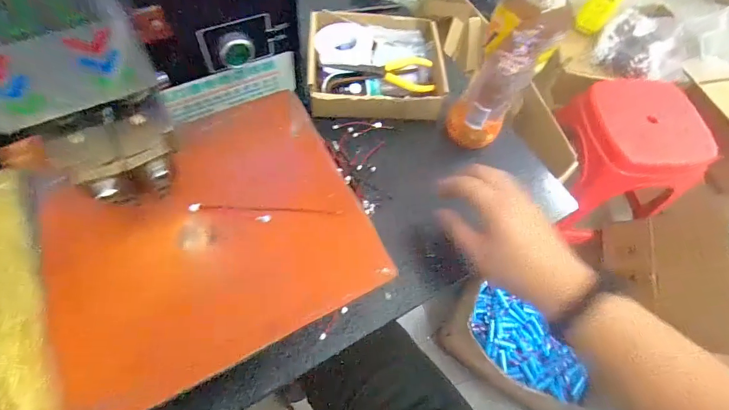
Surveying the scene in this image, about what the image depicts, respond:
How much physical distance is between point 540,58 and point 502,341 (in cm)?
67.3

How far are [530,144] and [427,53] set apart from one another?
54.5cm

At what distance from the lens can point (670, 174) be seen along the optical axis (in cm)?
91.2

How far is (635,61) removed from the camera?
0.979 metres

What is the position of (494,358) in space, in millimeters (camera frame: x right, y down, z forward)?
(288, 341, 822)

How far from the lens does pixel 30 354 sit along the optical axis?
0.230 meters

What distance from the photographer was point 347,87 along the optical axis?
46.6 centimetres

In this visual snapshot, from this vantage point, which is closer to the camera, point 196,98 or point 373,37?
point 196,98

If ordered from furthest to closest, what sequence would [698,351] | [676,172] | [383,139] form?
[676,172]
[383,139]
[698,351]

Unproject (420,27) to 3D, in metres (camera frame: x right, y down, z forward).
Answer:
(0.075, -0.236, 0.495)

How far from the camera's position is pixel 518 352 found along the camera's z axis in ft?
2.707

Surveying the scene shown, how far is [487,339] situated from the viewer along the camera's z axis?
0.838m

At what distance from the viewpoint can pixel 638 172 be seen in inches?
34.65

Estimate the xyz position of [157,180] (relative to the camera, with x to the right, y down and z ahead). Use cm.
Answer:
(-11.0, -1.3, 19.7)

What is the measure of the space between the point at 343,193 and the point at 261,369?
180mm

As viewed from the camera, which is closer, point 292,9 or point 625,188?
point 292,9

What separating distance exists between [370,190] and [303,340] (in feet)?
0.589

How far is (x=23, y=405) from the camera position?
0.705 ft

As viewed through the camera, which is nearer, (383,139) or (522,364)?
(383,139)

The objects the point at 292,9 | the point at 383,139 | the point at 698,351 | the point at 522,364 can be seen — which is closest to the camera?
the point at 698,351

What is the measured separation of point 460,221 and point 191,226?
0.225 meters

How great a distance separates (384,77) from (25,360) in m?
0.419

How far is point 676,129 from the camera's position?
88.1 cm
